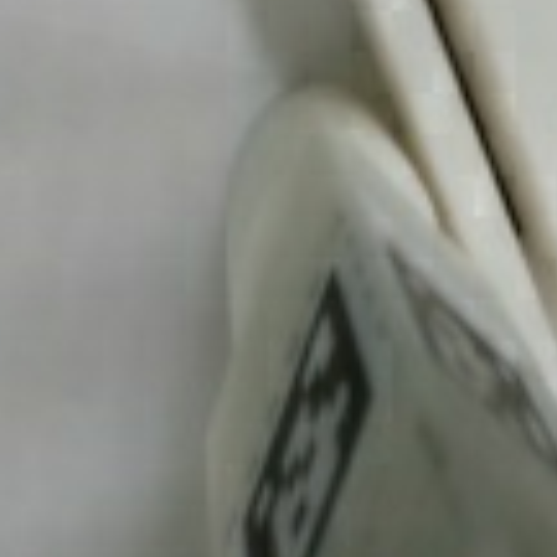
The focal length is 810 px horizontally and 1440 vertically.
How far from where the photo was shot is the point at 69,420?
144 millimetres

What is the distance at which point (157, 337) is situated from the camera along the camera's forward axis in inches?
5.62

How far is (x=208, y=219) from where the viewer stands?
0.460ft

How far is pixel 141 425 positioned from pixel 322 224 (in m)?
0.061

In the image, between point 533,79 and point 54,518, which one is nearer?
point 533,79

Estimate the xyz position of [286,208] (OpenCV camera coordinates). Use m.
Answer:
(0.001, -0.005, 0.107)

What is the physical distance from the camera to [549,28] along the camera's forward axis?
113mm

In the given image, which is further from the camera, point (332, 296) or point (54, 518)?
point (54, 518)

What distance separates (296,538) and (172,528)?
0.258 feet

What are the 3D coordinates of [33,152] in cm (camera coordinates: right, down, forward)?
(-3.8, -1.1, 13.6)

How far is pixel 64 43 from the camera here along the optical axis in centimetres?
13.4

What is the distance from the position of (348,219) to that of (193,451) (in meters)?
0.066

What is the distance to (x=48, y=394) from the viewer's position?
0.143m

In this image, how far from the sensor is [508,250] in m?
0.119

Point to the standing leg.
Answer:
[394,477]

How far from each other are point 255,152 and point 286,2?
0.59 inches

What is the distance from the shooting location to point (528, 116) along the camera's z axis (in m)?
0.115

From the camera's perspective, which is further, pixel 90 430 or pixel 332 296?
pixel 90 430
